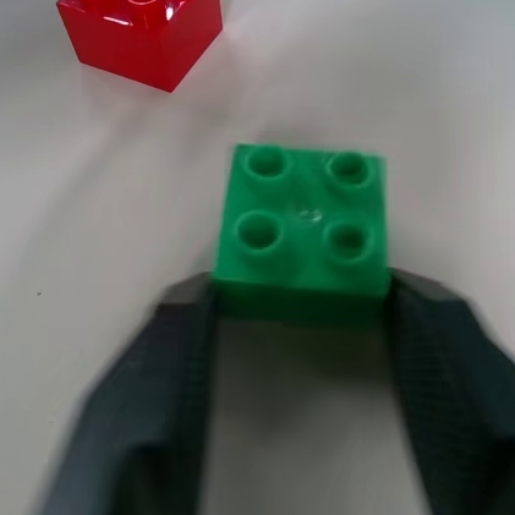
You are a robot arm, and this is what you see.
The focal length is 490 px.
Operator: Find the true width of the green block near (303,236). Reply in plain English.
Robot: Something like 3.0cm.
Operator: Could you estimate how far the green block near (303,236) is from the camera? Reply in plain English.
Robot: Roughly 8.6cm from the viewpoint.
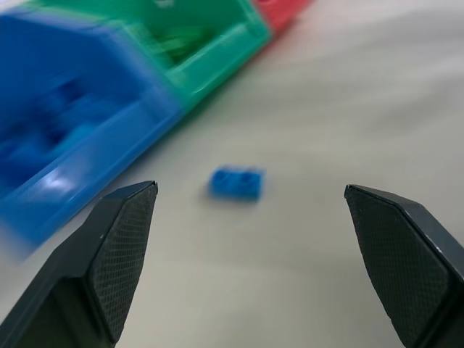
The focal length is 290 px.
Operator: Could you estimate how far the blue block near (237,181) is from the camera? Reply in plain English.
Robot: Roughly 18.0cm from the viewpoint.
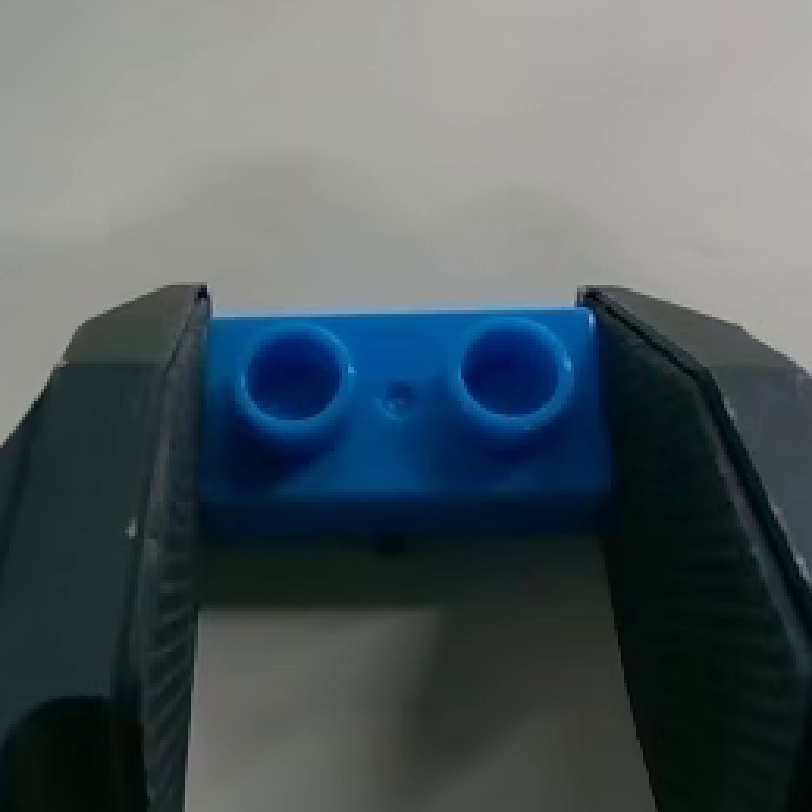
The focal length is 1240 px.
Operator: Could you estimate how far the small blue studded plastic brick near (402,418) is from the camera? Reply in plain English.
Robot: Roughly 9.4cm from the viewpoint.
